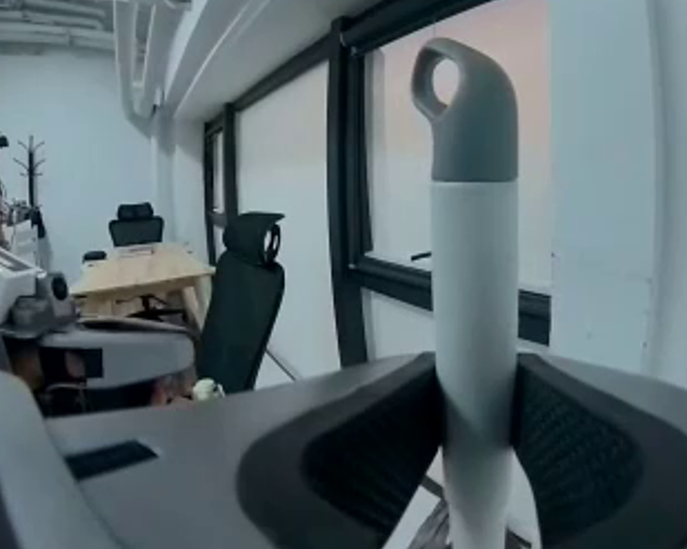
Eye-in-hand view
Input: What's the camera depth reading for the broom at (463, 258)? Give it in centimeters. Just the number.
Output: 8.1
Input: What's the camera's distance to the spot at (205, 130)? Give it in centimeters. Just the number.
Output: 326.9
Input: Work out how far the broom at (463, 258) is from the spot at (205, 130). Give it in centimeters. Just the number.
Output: 375.4
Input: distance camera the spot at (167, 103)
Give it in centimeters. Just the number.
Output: 313.0
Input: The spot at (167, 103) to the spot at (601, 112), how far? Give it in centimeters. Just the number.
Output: 383.2
